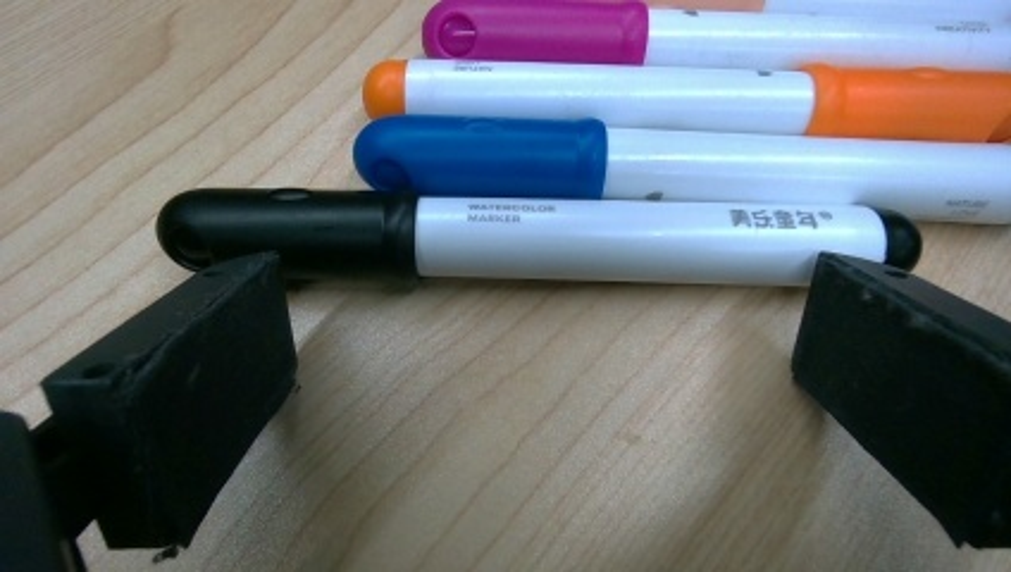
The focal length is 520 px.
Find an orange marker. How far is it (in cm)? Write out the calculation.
Location: (923, 103)
Edge pixels: (686, 130), (688, 71)
Span in the image = √((688 − 686)² + (130 − 71)²) = 59 px
Physical span ≈ 1.2 cm
Distance = focal length × physical span ÷ span in the image = 520 × 1.2 ÷ 59 = 10.6 cm
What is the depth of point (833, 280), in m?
0.08
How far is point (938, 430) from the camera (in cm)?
6.1
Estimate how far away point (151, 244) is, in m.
0.10
